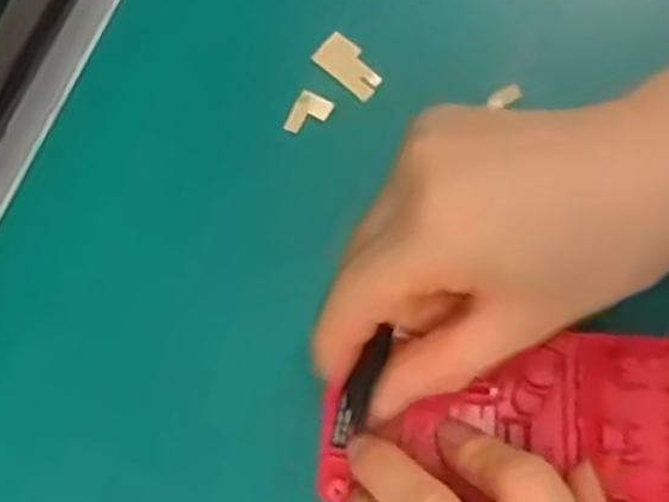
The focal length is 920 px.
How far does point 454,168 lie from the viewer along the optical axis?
25.6cm

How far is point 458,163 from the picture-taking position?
255 millimetres

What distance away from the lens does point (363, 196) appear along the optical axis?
0.829m

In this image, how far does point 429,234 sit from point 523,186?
2.8cm

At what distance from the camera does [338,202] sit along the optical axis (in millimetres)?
831

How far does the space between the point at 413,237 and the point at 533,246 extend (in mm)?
33

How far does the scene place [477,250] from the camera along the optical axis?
0.257m

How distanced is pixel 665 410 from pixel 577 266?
79 mm

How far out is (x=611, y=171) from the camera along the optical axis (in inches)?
9.99

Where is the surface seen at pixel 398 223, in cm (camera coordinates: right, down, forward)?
(1.8, -0.8, 26.1)

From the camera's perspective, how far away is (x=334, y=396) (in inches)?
11.89

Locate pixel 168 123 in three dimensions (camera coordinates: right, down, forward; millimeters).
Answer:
(-145, -112, 793)

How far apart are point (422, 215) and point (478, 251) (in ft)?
0.059

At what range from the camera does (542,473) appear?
263mm

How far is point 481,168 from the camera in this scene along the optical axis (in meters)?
0.255

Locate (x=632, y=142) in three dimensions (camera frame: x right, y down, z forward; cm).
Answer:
(8.1, -3.0, 25.7)
